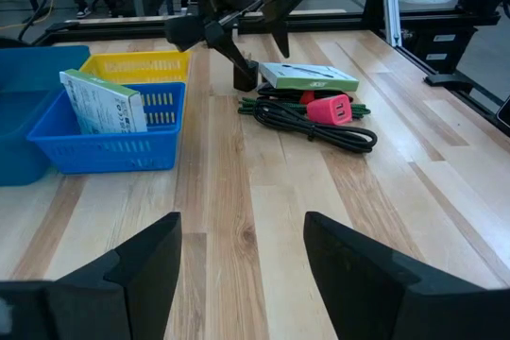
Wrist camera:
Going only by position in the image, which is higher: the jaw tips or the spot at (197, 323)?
The jaw tips
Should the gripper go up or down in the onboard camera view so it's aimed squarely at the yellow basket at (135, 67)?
Up
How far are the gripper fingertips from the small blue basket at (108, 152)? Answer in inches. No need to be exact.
Approx. 10 in
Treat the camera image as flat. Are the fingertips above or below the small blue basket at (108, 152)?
Below
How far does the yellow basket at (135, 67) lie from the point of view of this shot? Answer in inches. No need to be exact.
Approx. 19 in
